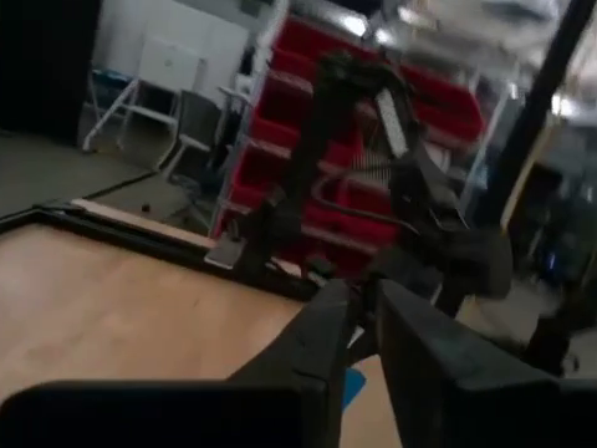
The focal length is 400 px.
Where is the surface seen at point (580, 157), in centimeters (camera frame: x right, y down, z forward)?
(331.1, -78.3, 450.8)

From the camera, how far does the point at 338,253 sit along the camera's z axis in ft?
6.89

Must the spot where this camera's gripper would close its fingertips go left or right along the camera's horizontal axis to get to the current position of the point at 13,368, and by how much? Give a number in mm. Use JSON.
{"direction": "left", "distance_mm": 276}

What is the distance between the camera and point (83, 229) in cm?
69.2

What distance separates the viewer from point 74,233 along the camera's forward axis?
691mm

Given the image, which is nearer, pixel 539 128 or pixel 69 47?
pixel 539 128

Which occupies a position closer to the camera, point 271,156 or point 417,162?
point 417,162

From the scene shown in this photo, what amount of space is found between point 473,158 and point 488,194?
147.1cm

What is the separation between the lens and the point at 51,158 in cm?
370.1

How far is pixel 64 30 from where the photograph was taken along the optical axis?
392.4 cm

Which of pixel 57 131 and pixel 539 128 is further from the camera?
pixel 57 131

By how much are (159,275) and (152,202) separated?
295.3 centimetres

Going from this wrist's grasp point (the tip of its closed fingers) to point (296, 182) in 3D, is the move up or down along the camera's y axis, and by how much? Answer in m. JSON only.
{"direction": "up", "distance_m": 0.087}

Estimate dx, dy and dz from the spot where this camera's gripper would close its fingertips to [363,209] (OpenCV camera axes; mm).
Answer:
(337, -97, 2050)

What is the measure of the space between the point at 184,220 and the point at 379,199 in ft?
5.75

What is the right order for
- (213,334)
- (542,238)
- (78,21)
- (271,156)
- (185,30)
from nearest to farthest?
(213,334), (271,156), (78,21), (185,30), (542,238)

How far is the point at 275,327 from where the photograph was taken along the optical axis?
0.60m

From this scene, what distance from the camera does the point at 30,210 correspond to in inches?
26.65

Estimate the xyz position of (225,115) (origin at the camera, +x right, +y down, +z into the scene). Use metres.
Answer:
(-0.564, -0.850, 3.196)

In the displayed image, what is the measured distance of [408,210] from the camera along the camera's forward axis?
1.512 ft

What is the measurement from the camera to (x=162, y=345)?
0.48m

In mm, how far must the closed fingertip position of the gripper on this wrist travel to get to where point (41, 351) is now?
419

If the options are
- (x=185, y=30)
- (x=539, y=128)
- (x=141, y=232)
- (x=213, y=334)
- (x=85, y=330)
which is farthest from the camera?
(x=185, y=30)

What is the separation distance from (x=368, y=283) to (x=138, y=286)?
0.34 meters

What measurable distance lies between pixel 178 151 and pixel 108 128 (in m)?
2.03

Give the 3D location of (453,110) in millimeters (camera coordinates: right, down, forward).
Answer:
(756, -555, 1921)

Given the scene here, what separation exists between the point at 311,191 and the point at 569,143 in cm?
515.6
